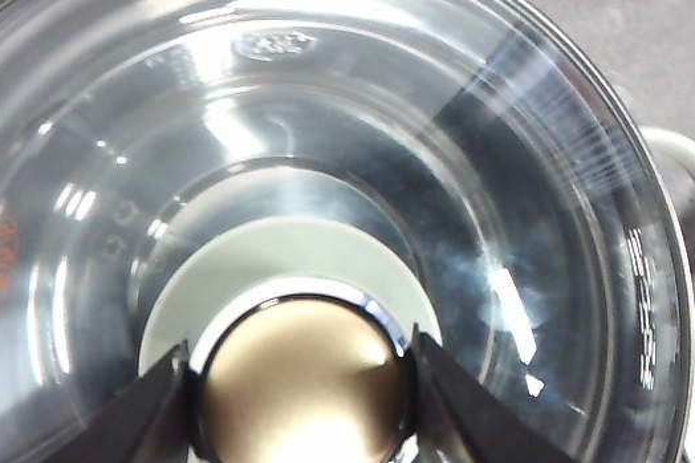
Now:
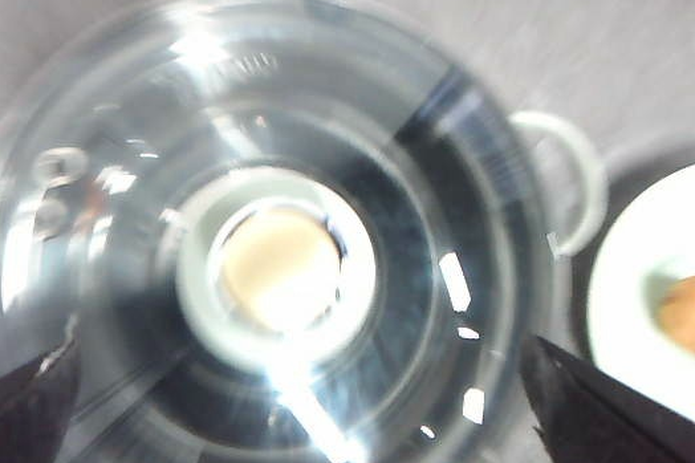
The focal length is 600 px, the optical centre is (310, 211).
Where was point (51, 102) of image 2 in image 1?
out of view
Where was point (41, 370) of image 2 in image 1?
on the gripper
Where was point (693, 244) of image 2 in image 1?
out of view
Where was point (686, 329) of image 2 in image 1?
out of view
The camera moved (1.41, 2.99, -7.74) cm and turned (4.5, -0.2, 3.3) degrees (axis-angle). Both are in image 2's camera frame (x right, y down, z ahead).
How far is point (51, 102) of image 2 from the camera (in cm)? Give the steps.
In image 1: out of view, so can't triangulate
Depth: about 24.8 cm
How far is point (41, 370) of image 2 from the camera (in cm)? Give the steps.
In image 1: it moves with the camera, so can't triangulate
Depth: about 11.0 cm
